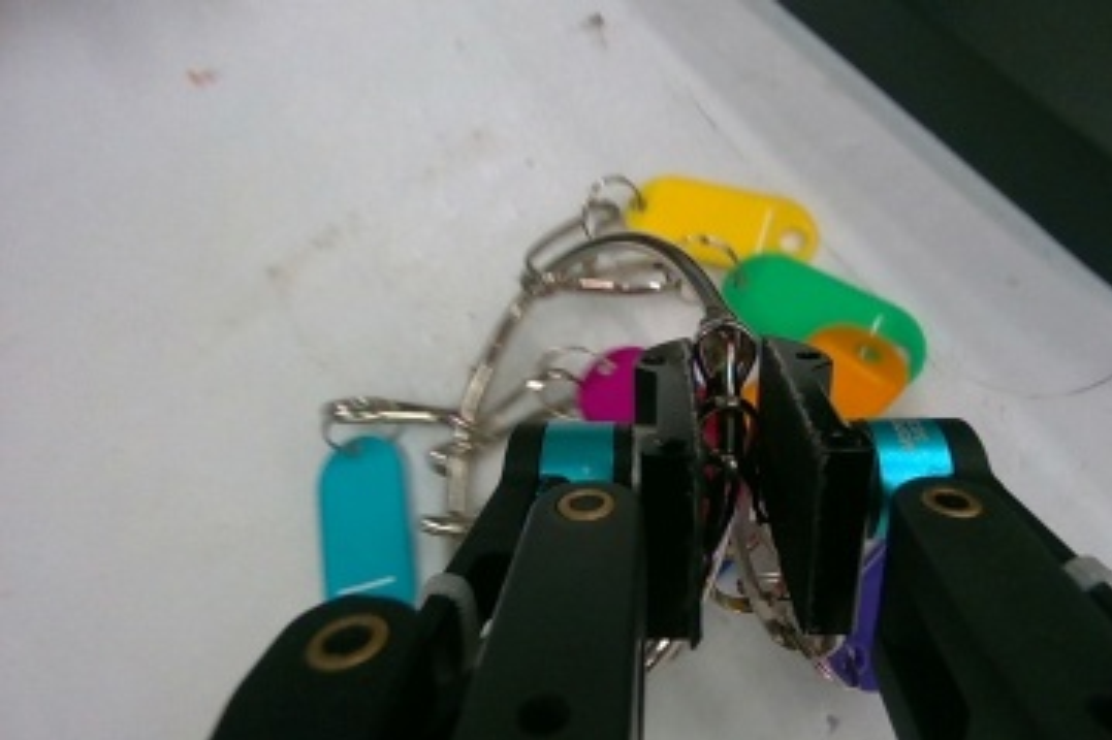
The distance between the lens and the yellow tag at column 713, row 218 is 7in.
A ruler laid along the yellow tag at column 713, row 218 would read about 2in.
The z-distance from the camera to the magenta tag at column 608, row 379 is 6in.
